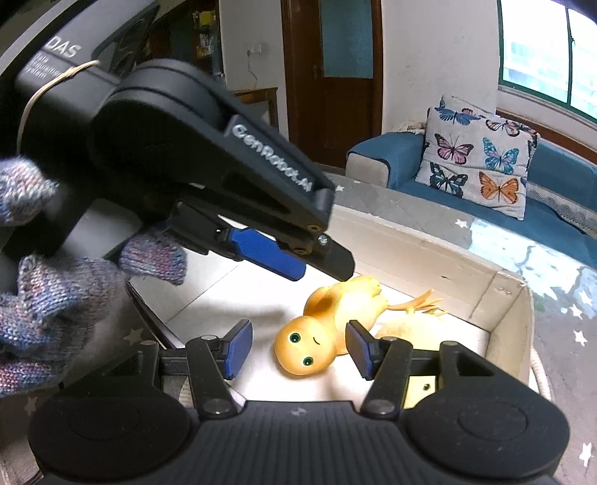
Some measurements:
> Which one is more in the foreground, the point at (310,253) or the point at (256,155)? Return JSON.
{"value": "point at (256,155)"}
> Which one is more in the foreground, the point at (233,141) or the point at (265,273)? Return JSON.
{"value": "point at (233,141)"}
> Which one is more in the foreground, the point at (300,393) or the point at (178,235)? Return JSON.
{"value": "point at (178,235)"}
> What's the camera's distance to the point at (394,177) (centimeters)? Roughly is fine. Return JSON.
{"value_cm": 111}
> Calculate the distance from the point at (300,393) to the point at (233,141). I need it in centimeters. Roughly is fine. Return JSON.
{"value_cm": 18}
